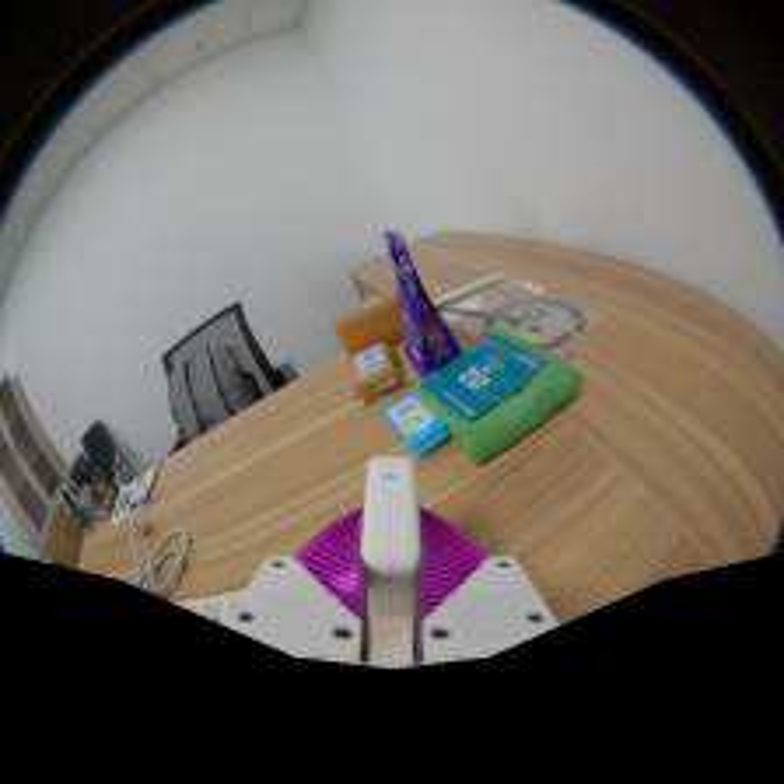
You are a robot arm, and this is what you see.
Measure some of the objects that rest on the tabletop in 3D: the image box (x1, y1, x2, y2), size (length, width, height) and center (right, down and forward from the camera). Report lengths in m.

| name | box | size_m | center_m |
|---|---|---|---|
| green cloth | [413, 329, 581, 466] | [0.156, 0.076, 0.027] | [0.121, 0.014, 0.298] |
| blue packet | [385, 396, 448, 455] | [0.078, 0.042, 0.022] | [0.025, 0.037, 0.334] |

